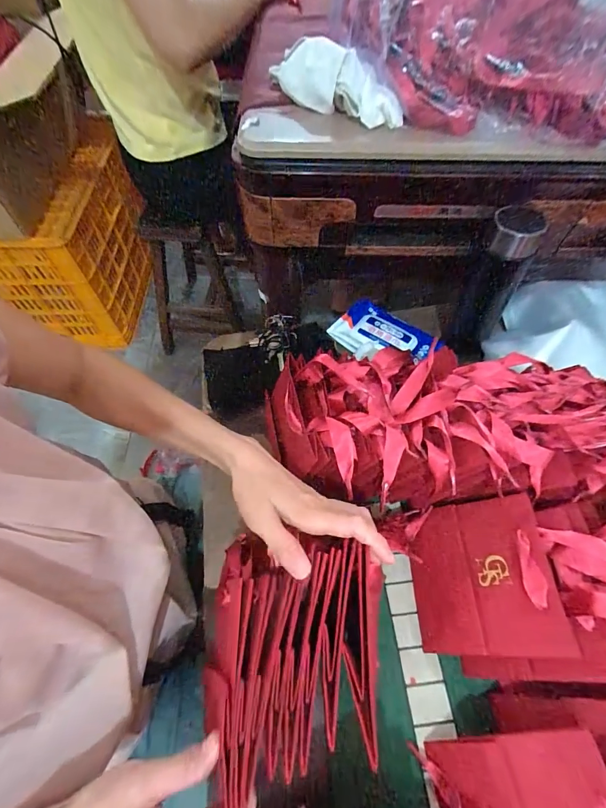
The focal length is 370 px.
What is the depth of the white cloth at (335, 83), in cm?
41.6
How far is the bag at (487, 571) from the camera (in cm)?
37.0
